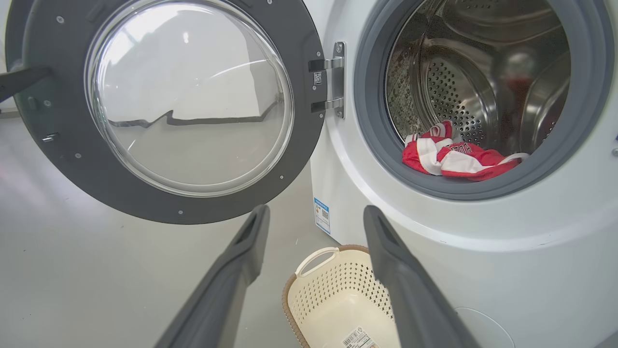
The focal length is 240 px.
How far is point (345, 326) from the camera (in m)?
0.521
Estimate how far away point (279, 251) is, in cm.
72.0
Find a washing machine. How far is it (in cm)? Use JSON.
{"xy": [185, 97], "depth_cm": 34.5}
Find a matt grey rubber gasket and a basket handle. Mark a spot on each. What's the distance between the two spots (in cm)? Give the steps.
Matt grey rubber gasket: pixel (52, 41), depth ≈ 25.4 cm
Basket handle: pixel (329, 249), depth ≈ 50.8 cm
Difference across the image ≈ 45.4 cm
Depth difference = 50.8 - 25.4 = 25.4 cm
Distance = √(difference across the image² + depth difference²) = √(45.4² + 25.4²) = 52.0 cm
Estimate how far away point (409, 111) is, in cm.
69.0
